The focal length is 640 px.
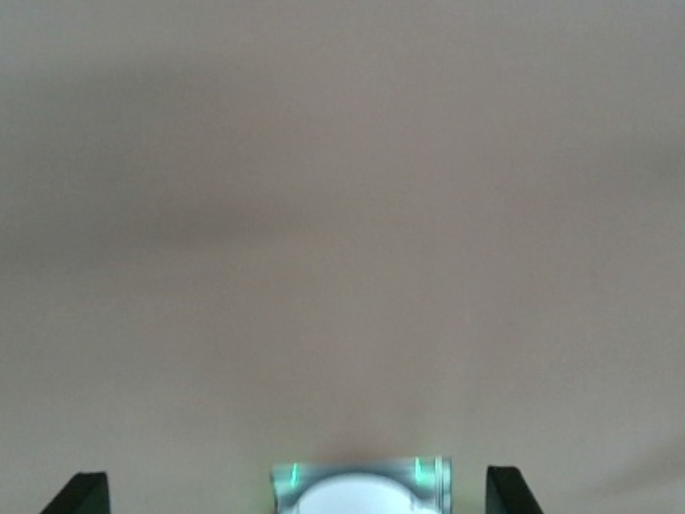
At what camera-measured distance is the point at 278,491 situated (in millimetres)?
709

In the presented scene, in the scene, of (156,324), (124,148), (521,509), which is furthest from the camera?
(156,324)

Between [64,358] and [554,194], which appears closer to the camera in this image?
[554,194]

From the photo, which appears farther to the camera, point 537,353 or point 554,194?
point 537,353

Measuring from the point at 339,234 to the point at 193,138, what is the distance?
0.147m

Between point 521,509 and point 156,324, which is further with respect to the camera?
point 156,324

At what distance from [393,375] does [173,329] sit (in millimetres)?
217

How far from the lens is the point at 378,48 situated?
48.3cm

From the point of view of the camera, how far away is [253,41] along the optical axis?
482mm

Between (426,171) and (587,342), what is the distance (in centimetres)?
23.9

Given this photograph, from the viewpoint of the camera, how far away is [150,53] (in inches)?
19.12

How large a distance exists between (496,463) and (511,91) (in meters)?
0.403

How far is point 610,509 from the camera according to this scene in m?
0.723

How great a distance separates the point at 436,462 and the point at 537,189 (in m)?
0.321

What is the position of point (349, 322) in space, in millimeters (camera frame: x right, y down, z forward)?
(6, 61, 602)

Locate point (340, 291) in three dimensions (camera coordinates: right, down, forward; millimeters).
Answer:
(-1, 31, 586)

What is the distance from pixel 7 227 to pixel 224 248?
19.0 cm

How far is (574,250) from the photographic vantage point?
1.855ft

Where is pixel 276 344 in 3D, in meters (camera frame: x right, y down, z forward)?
(-0.063, 0.083, 0.614)

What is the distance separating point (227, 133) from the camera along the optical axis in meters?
0.516

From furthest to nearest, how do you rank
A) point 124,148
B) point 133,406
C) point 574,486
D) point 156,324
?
point 574,486 → point 133,406 → point 156,324 → point 124,148

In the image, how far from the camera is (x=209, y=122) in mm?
511

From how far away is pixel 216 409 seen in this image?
2.138 ft
